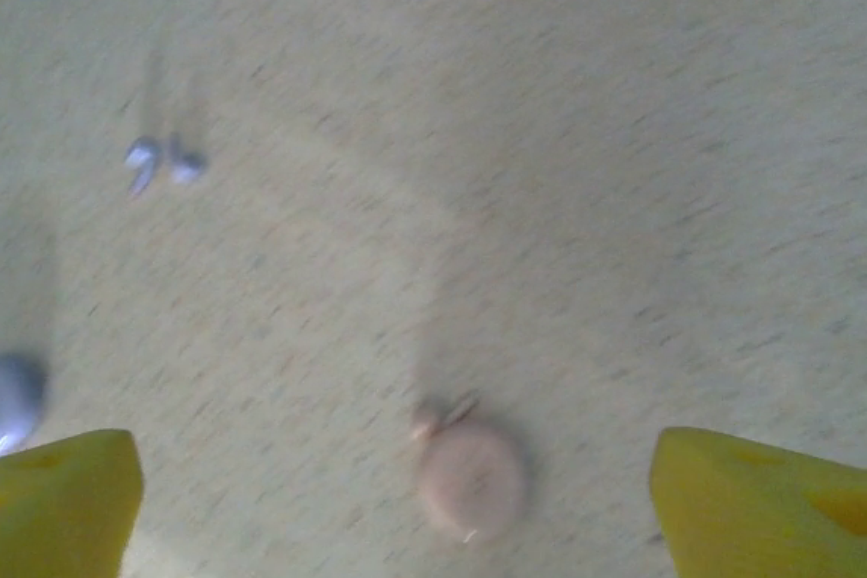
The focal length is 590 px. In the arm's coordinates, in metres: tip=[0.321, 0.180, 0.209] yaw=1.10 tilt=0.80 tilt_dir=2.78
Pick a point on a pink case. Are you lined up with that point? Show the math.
Pink case: at (471, 477)
Going straight down, the gripper lands at: (440, 447)
Offset right in the picture ~ 0.014 m
Offset up in the picture ~ -0.012 m
Picture right, in the arm's axes = (cos(yaw), sin(yaw)) = (cos(1.10), sin(1.10)) = (0.454, 0.891)
Picture up, in the arm's axes = (-sin(yaw), cos(yaw)) = (-0.891, 0.454)
Move = offset right * picture right + offset up * picture up = 0.014 * (0.454, 0.891) + (-0.012) * (-0.891, 0.454) = (0.017, 0.007) m
Target = tip + move = (0.321, 0.180) + (0.017, 0.007) = (0.338, 0.187) m
Distance to move = sqrt(0.017**2 + 0.007**2) = 0.018 m
Lined up (within 0.02 m)? 0.018 < 0.02, so yes
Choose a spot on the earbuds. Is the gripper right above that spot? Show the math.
Earbuds: at (141, 153)
Going straight down, the gripper lands at: (440, 447)
Offset right in the picture ~ -0.164 m
Offset up in the picture ~ 0.159 m
Picture right, in the arm's axes = (cos(yaw), sin(yaw)) = (cos(1.10), sin(1.10)) = (0.454, 0.891)
Picture up, in the arm's axes = (-sin(yaw), cos(yaw)) = (-0.891, 0.454)
Move = offset right * picture right + offset up * picture up = -0.164 * (0.454, 0.891) + 0.159 * (-0.891, 0.454) = (-0.216, -0.074) m
Target = tip + move = (0.321, 0.180) + (-0.216, -0.074) = (0.105, 0.106) m
Distance to move = sqrt((-0.216)**2 + (-0.074)**2) = 0.228 m
Lined up (within 0.02 m)? 0.228 >= 0.02, so no
